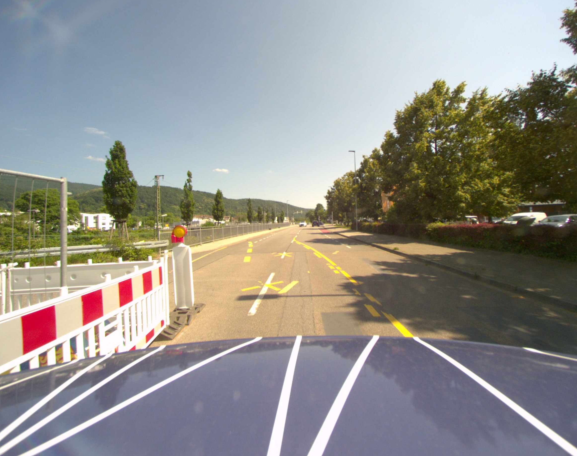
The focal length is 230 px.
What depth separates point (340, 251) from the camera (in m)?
12.4

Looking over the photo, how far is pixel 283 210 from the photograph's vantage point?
75705mm

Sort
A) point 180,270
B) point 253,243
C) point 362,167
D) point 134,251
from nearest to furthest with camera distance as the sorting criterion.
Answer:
point 180,270, point 134,251, point 253,243, point 362,167

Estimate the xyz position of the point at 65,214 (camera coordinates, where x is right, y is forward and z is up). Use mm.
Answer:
(-74159, 79696, 4695)

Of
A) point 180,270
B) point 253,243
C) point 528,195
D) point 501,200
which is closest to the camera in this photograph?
point 180,270

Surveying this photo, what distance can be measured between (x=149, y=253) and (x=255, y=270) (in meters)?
6.05

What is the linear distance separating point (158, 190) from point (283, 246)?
29.4m

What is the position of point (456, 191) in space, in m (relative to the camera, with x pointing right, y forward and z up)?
(9.90, 12.86, 2.13)

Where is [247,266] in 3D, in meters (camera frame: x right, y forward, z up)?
(-1.59, 9.09, -1.50)

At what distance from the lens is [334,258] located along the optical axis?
10047 mm

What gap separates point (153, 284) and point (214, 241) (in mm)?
17327

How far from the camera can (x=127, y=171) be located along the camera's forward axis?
42.2 feet

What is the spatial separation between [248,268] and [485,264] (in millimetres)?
8055

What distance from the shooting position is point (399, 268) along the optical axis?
25.4 feet

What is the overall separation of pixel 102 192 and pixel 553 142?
18.2m

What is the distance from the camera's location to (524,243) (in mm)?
7154

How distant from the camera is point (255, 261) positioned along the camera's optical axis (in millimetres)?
9939

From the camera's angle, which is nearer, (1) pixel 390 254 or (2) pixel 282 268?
(2) pixel 282 268

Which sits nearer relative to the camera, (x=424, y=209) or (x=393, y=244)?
(x=393, y=244)

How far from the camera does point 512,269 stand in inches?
249

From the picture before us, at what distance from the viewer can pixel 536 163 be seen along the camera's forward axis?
6477mm

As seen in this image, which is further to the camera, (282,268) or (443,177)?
(443,177)

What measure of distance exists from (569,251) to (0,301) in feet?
39.5
